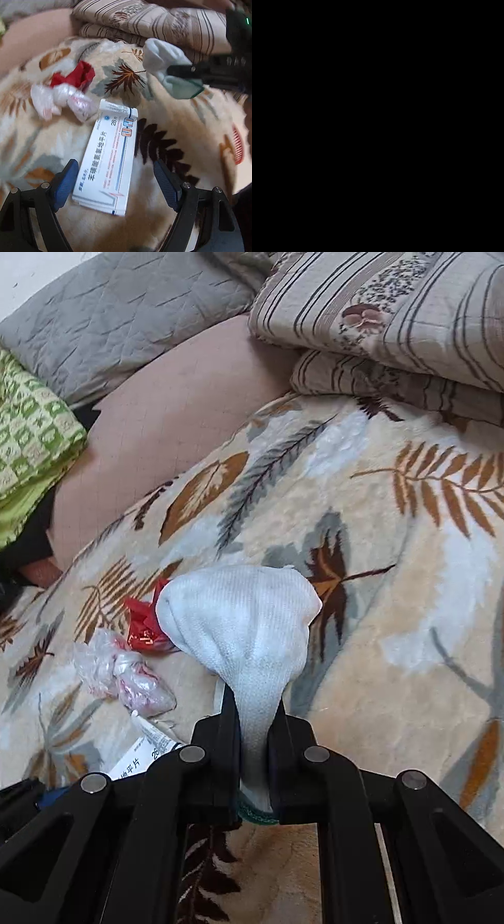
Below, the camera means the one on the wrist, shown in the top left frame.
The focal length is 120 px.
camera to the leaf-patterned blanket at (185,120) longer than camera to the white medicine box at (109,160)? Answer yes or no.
yes
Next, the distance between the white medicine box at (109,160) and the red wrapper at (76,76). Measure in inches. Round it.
roughly 5 in
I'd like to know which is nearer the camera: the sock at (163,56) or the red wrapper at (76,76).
the sock
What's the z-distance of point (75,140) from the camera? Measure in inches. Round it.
roughly 5 in
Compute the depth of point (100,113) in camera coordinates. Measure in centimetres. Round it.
roughly 16 cm
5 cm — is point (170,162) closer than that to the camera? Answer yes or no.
no
